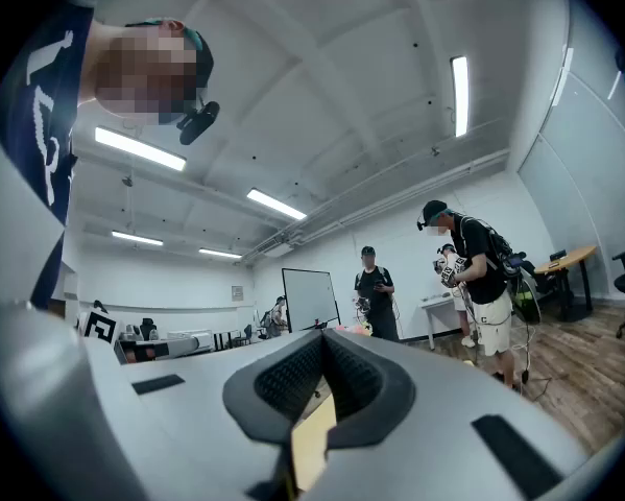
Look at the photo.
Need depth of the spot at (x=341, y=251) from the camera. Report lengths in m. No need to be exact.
It's roughly 4.03 m from the lens.
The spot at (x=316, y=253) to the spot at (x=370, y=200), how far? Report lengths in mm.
approx 2065 mm
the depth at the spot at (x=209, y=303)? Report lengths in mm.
About 4896 mm from the camera.
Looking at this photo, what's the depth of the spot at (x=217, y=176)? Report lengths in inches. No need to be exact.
The camera is 114 in from the spot at (x=217, y=176).
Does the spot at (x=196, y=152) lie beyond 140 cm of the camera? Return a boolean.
true
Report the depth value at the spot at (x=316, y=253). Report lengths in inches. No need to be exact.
179 in from the camera.
